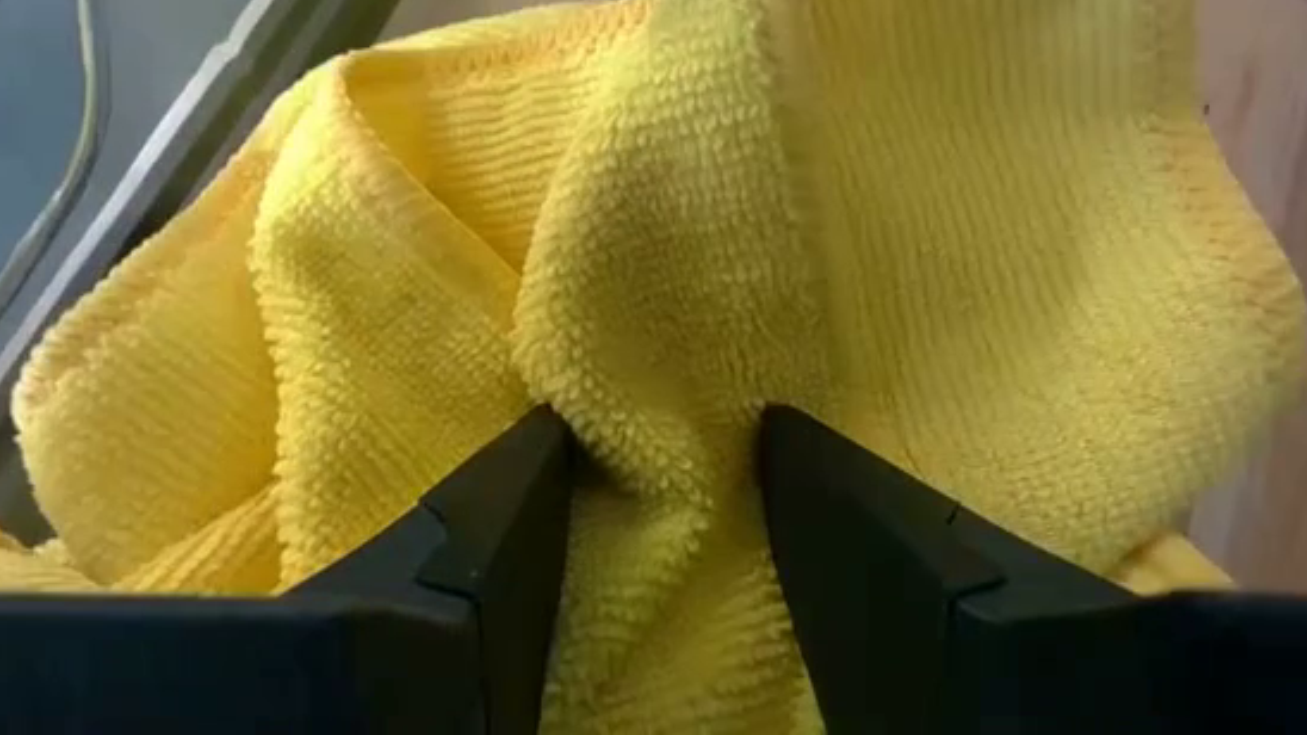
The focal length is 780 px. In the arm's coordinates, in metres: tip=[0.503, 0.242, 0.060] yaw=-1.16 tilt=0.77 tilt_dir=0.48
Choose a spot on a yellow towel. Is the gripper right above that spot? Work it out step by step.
Yellow towel: pixel (435, 282)
Going straight down, the gripper lands at: (675, 447)
Error right in the picture ≈ -0.031 m
Error up in the picture ≈ 0.019 m
Picture right, in the arm's axes = (cos(yaw), sin(yaw)) = (cos(-1.16), sin(-1.16)) = (0.399, -0.917)
Picture up, in the arm's axes = (-sin(yaw), cos(yaw)) = (0.917, 0.399)
Move = error right × picture right + error up × picture up = -0.031 × (0.399, -0.917) + 0.019 × (0.917, 0.399) = (0.005, 0.036) m
New position = tip + move = (0.503, 0.242) + (0.005, 0.036) = (0.508, 0.278) m
Length of the move = √(0.005² + 0.036²) = 0.036 m
Lined up (within 0.02 m)? 0.036 ≥ 0.02, so no
